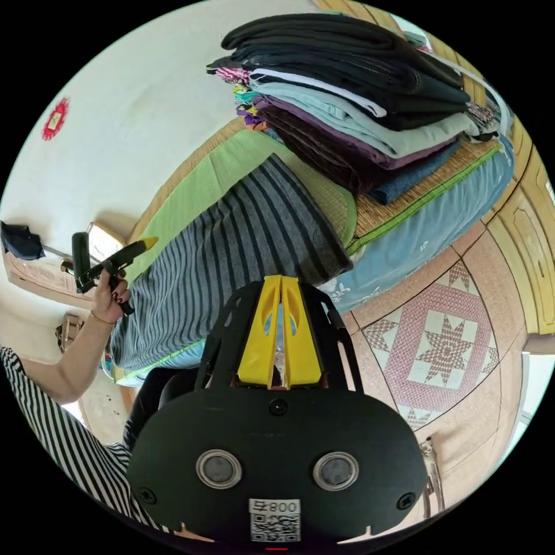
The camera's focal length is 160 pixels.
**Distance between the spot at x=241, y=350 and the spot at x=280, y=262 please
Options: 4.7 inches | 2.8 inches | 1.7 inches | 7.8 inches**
7.8 inches

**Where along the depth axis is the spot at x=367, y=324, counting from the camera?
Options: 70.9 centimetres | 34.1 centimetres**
70.9 centimetres

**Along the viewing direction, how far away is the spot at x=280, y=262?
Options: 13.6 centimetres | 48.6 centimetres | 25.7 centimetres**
25.7 centimetres

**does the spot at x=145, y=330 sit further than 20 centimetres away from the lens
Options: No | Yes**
Yes

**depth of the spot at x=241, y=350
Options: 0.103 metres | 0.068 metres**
0.068 metres

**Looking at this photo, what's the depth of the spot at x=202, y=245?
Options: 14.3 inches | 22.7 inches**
14.3 inches

